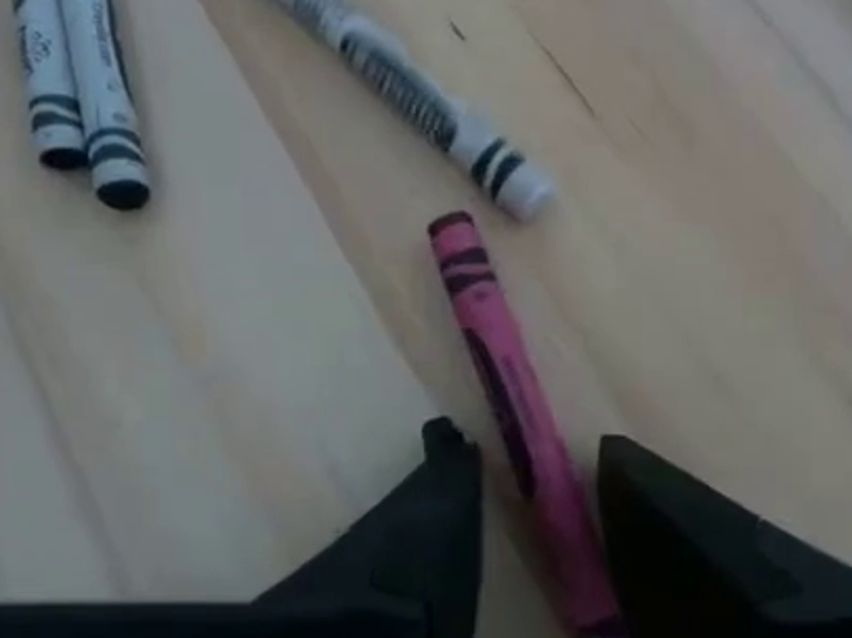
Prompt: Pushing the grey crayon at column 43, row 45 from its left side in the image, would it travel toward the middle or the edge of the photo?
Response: the middle

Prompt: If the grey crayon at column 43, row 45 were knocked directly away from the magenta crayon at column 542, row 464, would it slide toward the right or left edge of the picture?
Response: left

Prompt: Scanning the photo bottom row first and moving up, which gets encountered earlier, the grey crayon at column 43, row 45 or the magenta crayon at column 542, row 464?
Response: the magenta crayon

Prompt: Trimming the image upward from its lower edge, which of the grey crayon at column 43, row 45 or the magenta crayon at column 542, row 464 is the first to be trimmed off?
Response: the magenta crayon

